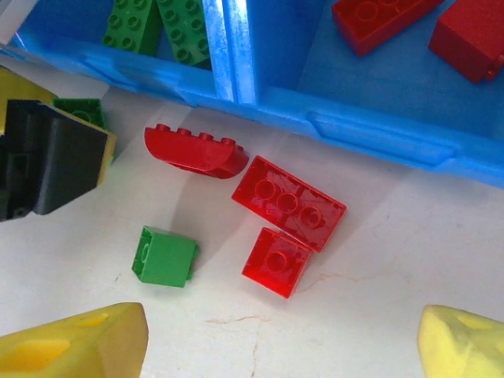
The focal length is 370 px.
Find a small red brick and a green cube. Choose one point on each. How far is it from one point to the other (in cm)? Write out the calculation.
Small red brick: at (276, 262), depth ≈ 21.8 cm
Green cube: at (166, 256), depth ≈ 23.1 cm
Difference in the image plane ≈ 7.0 cm
Depth difference = 23.1 - 21.8 = 1.3 cm
Distance = √(difference in the image plane² + depth difference²) = √(7.0² + 1.3²) = 7.1 cm
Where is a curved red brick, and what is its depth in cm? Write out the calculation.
Position in the image: (194, 149)
Edges: (190, 171), (199, 133)
Size in the image = √((199 - 190)² + (171 - 133)²) = 39 px
Physical size ≈ 2.5 cm
Distance from the camera = focal length · physical size / size in the image = 370 · 2.5 / 39 = 23.7 cm
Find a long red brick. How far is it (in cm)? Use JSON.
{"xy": [288, 202], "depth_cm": 22.2}
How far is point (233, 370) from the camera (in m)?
0.23
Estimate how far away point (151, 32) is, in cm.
26.4
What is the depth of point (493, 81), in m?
0.22
